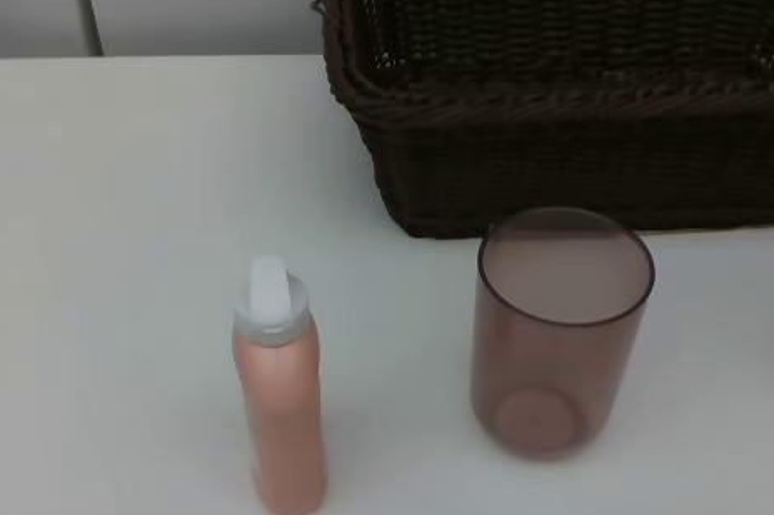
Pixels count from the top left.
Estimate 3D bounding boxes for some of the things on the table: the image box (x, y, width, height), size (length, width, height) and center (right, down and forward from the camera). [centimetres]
1. translucent brown cup: [472, 208, 184, 249], [6.7, 6.5, 10.0], [7.1, 3.9, 43.6] cm

